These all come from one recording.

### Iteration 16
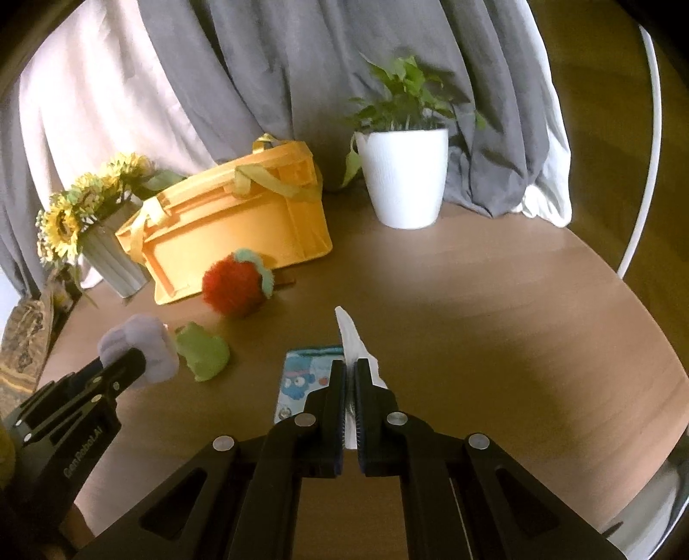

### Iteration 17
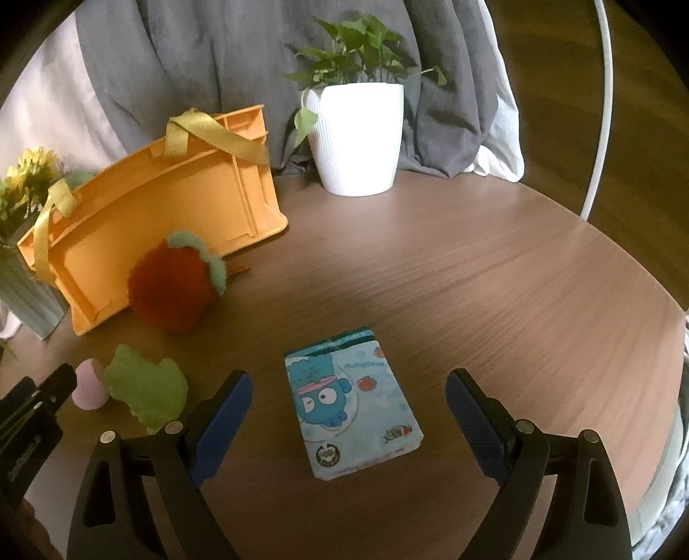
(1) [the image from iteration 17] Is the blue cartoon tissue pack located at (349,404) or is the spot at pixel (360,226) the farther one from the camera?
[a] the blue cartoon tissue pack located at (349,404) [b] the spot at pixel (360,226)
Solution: b
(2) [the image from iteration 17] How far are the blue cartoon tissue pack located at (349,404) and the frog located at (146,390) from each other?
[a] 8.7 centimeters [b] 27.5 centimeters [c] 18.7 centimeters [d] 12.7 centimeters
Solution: d
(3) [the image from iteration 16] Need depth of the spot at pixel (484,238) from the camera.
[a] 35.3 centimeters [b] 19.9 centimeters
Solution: a
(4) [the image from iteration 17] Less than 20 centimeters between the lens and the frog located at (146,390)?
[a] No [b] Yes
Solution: b
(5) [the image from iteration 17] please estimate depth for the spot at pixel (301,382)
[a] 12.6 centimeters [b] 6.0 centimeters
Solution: a
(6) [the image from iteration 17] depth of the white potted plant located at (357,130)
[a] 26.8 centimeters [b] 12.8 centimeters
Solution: a
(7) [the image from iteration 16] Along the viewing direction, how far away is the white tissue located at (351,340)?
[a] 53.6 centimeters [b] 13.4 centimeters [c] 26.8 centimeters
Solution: b
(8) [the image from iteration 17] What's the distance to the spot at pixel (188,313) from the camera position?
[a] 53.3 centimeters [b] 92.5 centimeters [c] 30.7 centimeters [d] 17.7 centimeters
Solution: d
